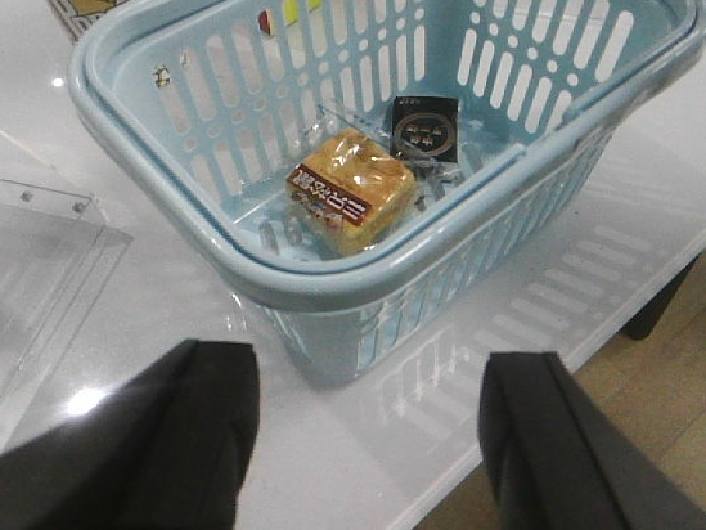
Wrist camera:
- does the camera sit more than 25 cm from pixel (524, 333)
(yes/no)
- Yes.
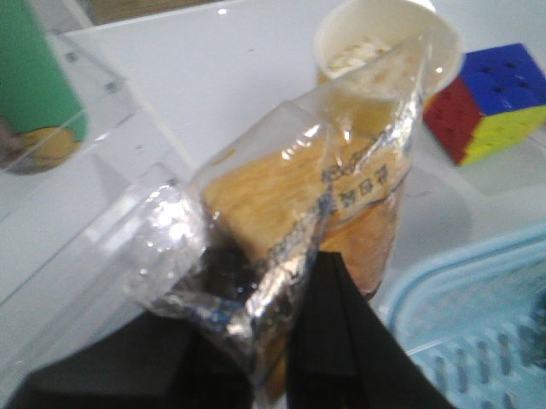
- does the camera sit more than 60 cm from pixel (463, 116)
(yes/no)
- No.
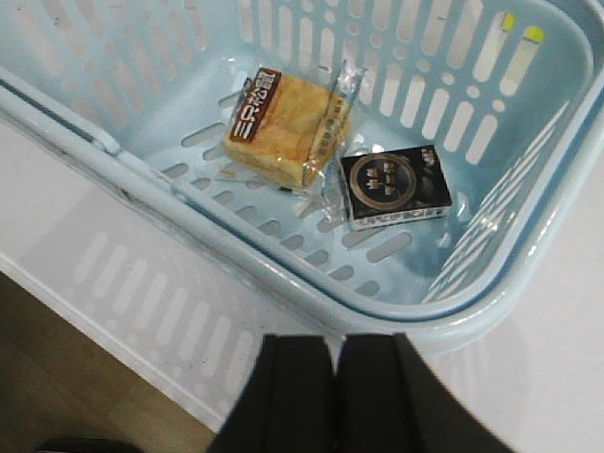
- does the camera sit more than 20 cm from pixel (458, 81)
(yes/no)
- Yes.
